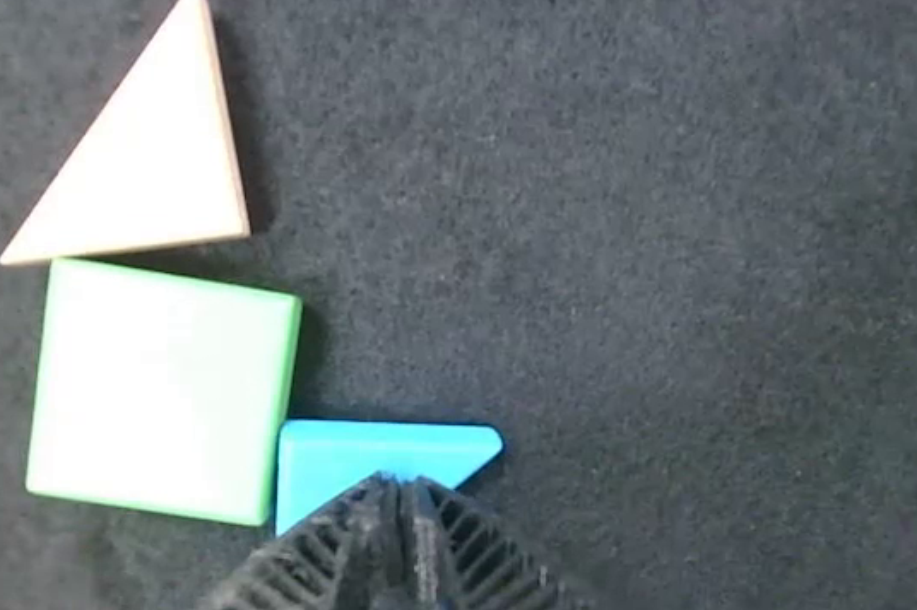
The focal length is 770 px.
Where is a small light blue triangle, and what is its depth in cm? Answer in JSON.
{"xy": [373, 465], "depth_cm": 12.3}
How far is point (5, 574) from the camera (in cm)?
13.0
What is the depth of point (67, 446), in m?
0.117
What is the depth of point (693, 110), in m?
0.126
